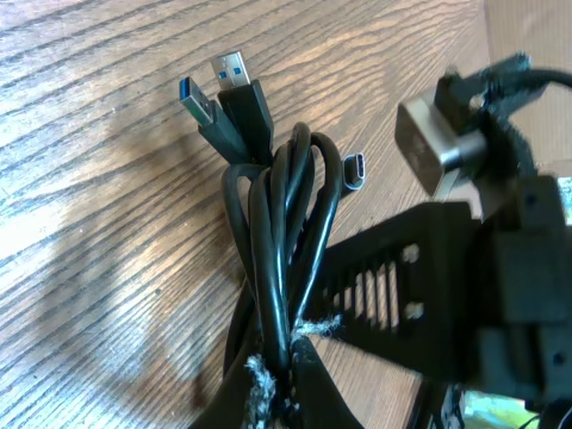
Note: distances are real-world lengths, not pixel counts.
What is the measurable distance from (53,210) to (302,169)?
90mm

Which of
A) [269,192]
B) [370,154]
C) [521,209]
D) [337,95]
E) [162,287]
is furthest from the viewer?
[370,154]

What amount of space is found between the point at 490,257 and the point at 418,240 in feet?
0.10

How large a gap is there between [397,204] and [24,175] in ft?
1.03

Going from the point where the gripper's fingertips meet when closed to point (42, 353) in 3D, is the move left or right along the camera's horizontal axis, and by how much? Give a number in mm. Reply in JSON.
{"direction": "left", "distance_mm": 81}

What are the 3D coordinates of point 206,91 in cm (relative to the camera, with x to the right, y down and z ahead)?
(-3.8, -5.9, 18.7)

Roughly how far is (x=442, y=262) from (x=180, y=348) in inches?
4.64

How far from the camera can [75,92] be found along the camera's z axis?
5.45 inches

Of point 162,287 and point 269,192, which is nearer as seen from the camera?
point 269,192

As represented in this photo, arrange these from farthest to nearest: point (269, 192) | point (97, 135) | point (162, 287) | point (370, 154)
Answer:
point (370, 154) > point (162, 287) > point (97, 135) > point (269, 192)

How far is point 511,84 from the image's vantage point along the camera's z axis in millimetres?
164

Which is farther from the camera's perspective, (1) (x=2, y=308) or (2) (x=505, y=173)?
(2) (x=505, y=173)

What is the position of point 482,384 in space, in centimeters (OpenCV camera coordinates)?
(5.5, 4.8, 10.8)

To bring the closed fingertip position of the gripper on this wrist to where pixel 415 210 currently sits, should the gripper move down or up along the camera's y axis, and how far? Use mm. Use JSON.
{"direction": "up", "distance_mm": 36}

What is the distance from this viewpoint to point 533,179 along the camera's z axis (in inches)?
4.80

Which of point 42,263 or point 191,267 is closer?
point 42,263

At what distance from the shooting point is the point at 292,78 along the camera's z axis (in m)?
0.24

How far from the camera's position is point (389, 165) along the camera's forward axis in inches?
14.11

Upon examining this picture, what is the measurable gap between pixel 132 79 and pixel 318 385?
14.0 cm

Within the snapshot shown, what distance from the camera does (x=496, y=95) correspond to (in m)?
0.16

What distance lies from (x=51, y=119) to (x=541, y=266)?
16.4 cm

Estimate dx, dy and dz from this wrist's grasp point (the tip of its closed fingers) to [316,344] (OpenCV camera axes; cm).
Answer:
(2.1, 5.5, 16.7)

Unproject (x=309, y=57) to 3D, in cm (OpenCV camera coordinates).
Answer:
(1.6, -10.4, 25.7)

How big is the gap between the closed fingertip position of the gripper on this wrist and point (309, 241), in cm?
2.8

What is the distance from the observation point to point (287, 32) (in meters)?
0.24

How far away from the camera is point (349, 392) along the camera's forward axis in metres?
0.30

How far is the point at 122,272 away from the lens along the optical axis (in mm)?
152
